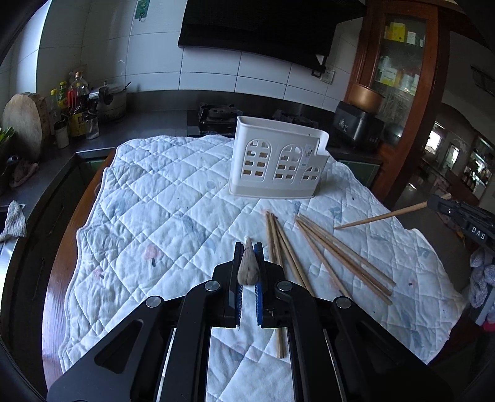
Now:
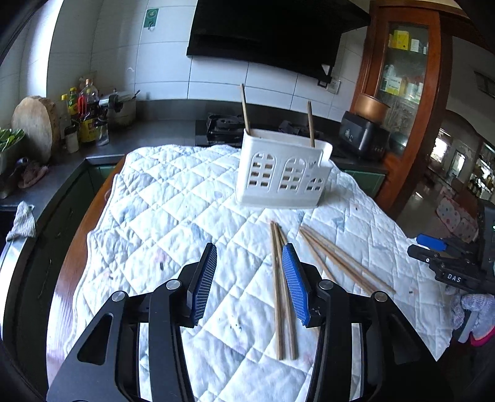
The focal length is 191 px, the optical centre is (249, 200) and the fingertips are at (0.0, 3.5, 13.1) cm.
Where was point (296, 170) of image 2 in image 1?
[292, 159]
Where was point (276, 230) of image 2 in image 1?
[272, 221]
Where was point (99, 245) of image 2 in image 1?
[89, 241]
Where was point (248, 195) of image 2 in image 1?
[242, 185]
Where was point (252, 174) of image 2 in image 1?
[246, 163]
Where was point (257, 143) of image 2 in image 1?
[251, 130]
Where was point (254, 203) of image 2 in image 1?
[249, 193]
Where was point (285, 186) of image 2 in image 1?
[281, 175]
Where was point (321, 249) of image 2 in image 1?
[319, 240]
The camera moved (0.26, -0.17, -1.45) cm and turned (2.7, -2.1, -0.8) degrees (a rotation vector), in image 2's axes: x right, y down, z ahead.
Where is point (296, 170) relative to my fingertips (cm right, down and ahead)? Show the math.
Match in image 1: (292, 159)
Lens distortion: small
Corrected for the turn = (292, 159) rotated by (-2.7, 2.1, 0.8) degrees = (300, 169)
Disparity in x = 300 − 296 = 4 px, too small to triangulate
Depth ≈ 35.3 cm
Right of the camera ≈ 8.9 cm
Down from the camera ≈ -5.6 cm
Offset = (right, down, depth) − fingertips = (8.9, -5.6, 35.3) − (0.0, 3.5, 13.1) = (8.9, -9.1, 22.2) cm
Between the fingers? no
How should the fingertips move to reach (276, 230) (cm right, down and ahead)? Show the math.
Match in image 1: (272, 221)
Lens distortion: small
Corrected for the turn = (272, 221) rotated by (-2.7, 2.1, 0.8) degrees = (279, 231)
Disparity in x = 279 − 276 = 3 px, too small to triangulate
Depth ≈ 33.2 cm
Right of the camera ≈ 4.6 cm
Down from the camera ≈ 5.4 cm
Offset = (right, down, depth) − fingertips = (4.6, 5.4, 33.2) − (0.0, 3.5, 13.1) = (4.6, 1.9, 20.1) cm
Between the fingers? no
